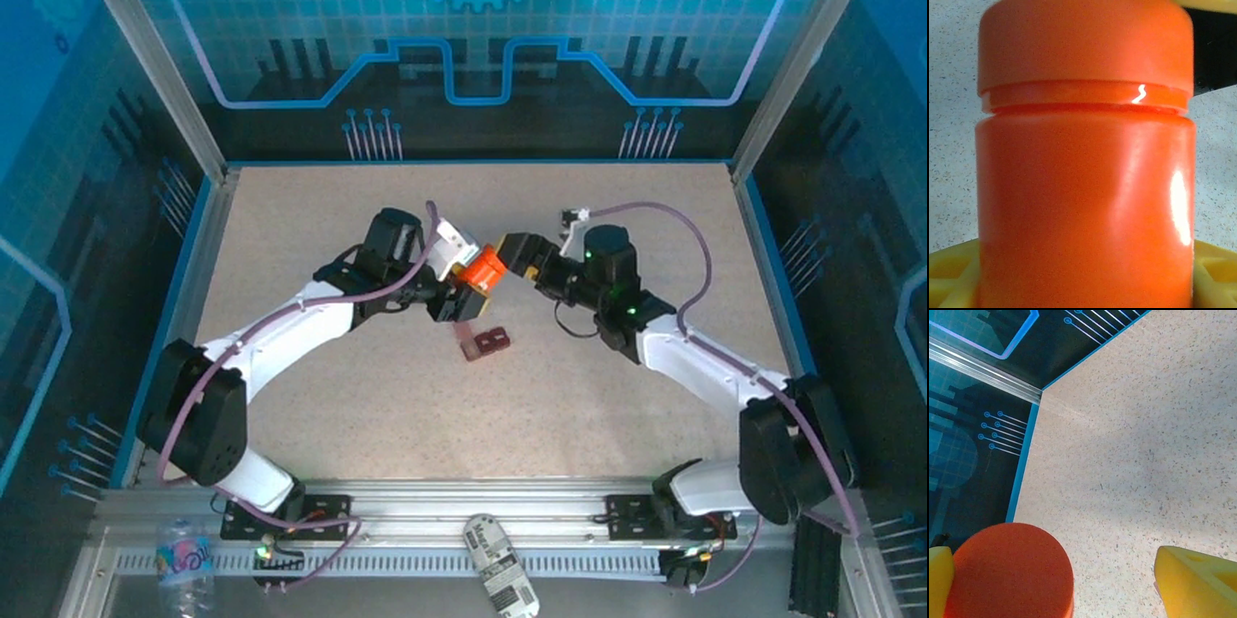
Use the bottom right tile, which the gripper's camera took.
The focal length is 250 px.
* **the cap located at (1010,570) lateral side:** left
